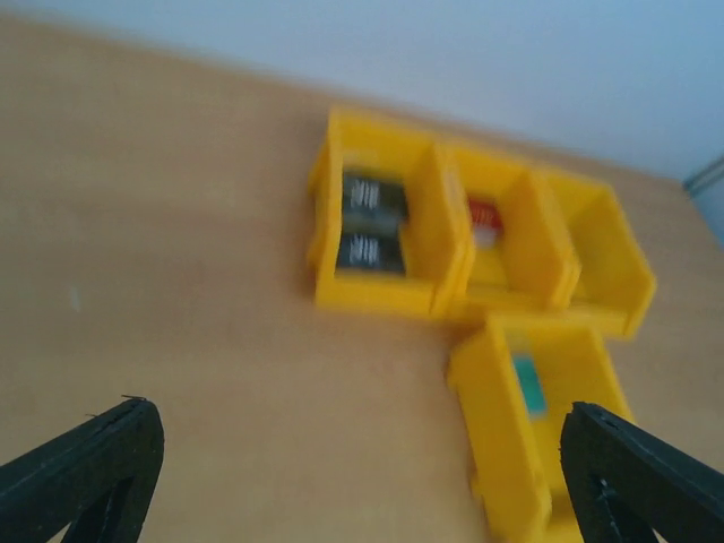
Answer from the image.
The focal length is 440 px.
> Tell me how far it is between point (457, 508) and point (273, 162). In mm, please.
A string stretched from point (457, 508) to point (273, 162) would measure 357 millimetres.
> Tell me how far it is between point (348, 306) and point (509, 413). In mm, please.
A string stretched from point (348, 306) to point (509, 413) would measure 147 millimetres.
> Tell me how far it is between point (85, 333) and point (154, 195). In mm, please.
A string stretched from point (85, 333) to point (154, 195) would measure 134 millimetres.
> Does point (348, 306) sit beyond the 730 millimetres mark from the camera?
nope
> From the camera, how far is point (457, 508) (mm)?
The camera sees point (457, 508) at a depth of 342 millimetres.
> distance from camera to point (163, 203) (mm)?
The range from the camera to point (163, 203) is 383 millimetres.
> Of point (85, 333) and point (273, 162), which one is farther from the camera?
Of point (273, 162) and point (85, 333), the one with the larger depth is point (273, 162).
